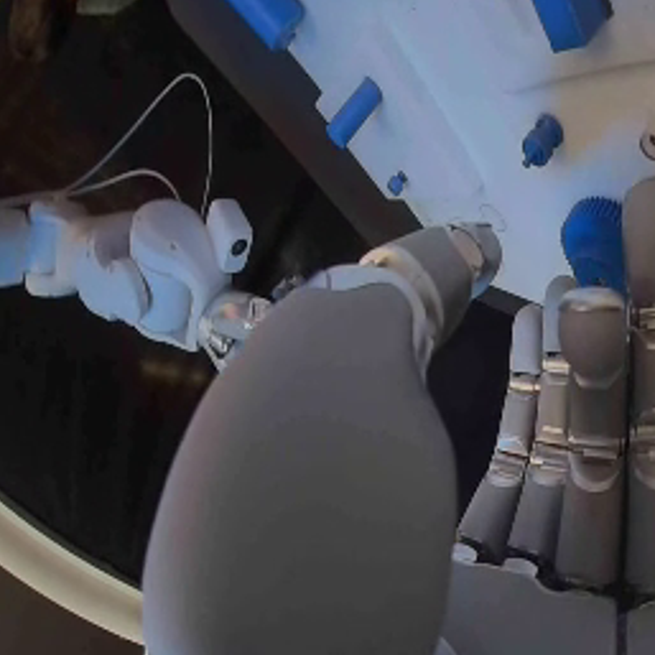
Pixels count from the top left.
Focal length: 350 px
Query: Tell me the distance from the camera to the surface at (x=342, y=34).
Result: about 20.7 centimetres
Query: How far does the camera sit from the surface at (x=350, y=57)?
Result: about 21.1 centimetres
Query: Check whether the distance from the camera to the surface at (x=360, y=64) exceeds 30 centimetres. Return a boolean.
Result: false
